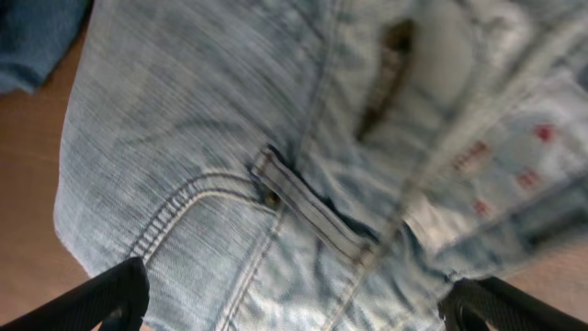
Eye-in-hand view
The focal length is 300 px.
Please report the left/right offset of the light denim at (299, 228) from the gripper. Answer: 0.1 inches right
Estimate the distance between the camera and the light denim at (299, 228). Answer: 4.1 inches
